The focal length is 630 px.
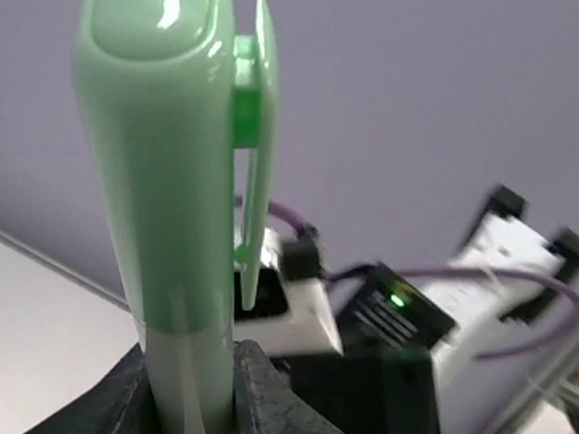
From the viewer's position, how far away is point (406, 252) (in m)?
0.845

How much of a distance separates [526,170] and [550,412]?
68.3 centimetres

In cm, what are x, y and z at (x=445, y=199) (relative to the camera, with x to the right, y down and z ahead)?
(19.3, -2.0, 81.8)

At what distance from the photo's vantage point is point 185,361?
0.303 ft

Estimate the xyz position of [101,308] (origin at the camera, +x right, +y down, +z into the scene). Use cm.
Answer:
(-25.9, 12.6, 83.9)

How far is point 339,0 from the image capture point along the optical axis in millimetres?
760

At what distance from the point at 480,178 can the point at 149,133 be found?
782 mm

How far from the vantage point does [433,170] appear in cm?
80.8

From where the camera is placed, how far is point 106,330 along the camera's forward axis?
80.2 cm

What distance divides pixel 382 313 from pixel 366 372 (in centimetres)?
8.1

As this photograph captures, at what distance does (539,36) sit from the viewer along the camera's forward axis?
2.453 ft

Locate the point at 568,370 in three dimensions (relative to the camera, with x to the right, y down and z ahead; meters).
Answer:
(0.368, 0.205, 0.851)

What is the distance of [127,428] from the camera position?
8.6 centimetres

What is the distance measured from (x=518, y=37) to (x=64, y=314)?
63.7cm

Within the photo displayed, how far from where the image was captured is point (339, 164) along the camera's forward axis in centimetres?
82.1

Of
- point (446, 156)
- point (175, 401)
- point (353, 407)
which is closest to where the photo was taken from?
point (175, 401)

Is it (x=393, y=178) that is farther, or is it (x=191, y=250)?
(x=393, y=178)

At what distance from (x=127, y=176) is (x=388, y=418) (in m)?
0.215

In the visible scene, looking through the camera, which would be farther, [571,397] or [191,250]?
[571,397]

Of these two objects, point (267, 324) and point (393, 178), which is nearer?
point (267, 324)

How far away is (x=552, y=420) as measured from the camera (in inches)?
48.27

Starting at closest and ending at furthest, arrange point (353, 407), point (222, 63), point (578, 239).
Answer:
point (222, 63)
point (353, 407)
point (578, 239)

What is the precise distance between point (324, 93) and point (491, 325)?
37.4 centimetres
